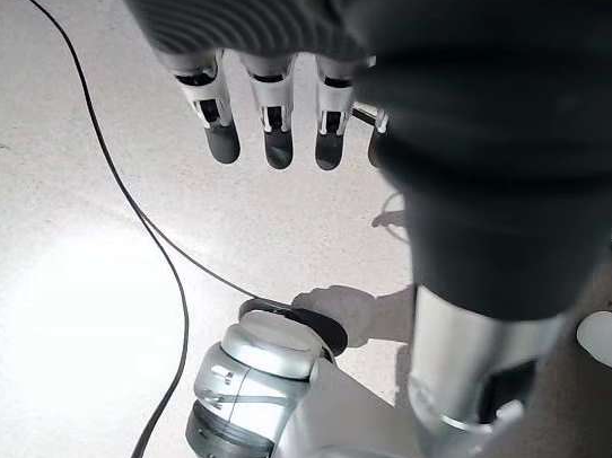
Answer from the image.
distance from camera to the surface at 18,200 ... 60 centimetres
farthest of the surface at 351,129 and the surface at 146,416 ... the surface at 351,129
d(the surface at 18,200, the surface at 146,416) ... 44 centimetres
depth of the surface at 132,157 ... 63 centimetres
